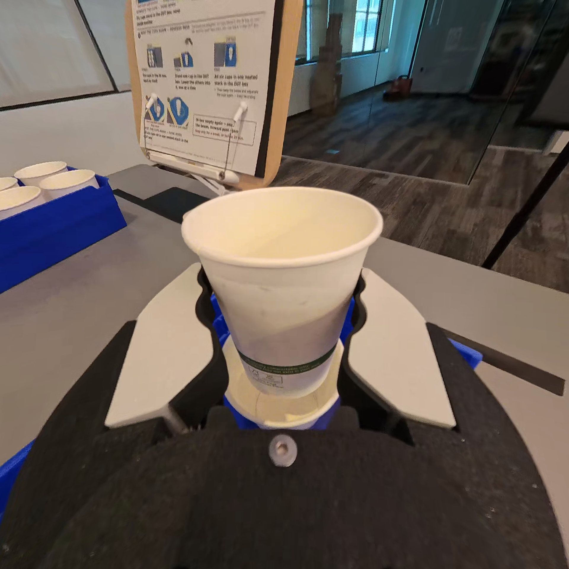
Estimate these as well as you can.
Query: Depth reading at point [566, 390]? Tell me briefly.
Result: Relative to the camera, point [566, 390] sits at a depth of 9.7 inches.
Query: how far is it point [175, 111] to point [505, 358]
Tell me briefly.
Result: The distance of point [175, 111] from point [505, 358] is about 22.4 inches.
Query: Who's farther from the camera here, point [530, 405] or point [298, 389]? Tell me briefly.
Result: Ranking point [530, 405] and point [298, 389] by depth, the farther comes out as point [530, 405].
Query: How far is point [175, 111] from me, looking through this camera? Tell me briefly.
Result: The z-distance from the camera to point [175, 111] is 14.9 inches.
